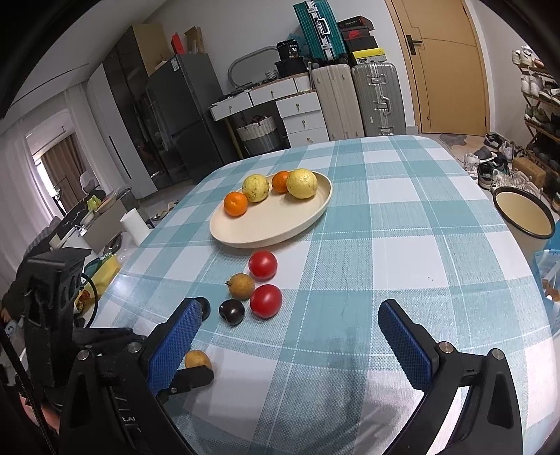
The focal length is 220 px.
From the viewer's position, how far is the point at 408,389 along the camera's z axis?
0.376 feet

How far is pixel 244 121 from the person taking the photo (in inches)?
82.85

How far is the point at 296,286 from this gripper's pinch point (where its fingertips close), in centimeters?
9.9

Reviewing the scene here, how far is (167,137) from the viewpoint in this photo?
2322 mm

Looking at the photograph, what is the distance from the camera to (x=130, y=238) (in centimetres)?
79.8

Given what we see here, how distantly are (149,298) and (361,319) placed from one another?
304 mm

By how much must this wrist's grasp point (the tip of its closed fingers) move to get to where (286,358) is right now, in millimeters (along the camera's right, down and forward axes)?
(-5, 65, 38)

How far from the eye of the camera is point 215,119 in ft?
6.27

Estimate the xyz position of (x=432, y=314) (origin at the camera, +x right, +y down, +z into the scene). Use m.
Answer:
(0.126, 0.064, 0.153)

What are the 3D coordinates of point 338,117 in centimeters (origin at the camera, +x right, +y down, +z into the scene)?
(45.4, -116.3, 172.7)

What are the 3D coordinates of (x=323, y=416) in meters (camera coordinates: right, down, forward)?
(0.025, 0.130, 0.120)

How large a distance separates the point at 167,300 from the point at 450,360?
0.32 metres

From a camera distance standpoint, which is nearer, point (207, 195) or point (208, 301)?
point (208, 301)

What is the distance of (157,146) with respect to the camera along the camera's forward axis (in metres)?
2.47

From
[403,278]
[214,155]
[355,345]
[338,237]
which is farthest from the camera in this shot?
[214,155]

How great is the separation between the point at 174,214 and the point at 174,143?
7.906ft

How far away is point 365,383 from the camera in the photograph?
0.13 m

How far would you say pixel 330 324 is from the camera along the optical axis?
18.1 cm

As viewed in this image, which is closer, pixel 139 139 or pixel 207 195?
pixel 207 195

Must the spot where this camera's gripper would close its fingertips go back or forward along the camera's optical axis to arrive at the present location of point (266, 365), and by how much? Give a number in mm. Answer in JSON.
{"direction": "forward", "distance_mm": 37}

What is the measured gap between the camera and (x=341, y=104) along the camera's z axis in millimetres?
1631

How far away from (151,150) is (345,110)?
276.7 cm

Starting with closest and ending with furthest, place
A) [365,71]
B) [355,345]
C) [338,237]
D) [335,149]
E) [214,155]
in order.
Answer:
[355,345] < [338,237] < [335,149] < [365,71] < [214,155]

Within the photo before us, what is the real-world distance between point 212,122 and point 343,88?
143.8 centimetres

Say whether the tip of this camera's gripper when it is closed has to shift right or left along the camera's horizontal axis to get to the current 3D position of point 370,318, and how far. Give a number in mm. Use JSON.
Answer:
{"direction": "right", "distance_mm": 70}

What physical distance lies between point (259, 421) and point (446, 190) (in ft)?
1.27

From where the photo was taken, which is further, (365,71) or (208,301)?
(365,71)
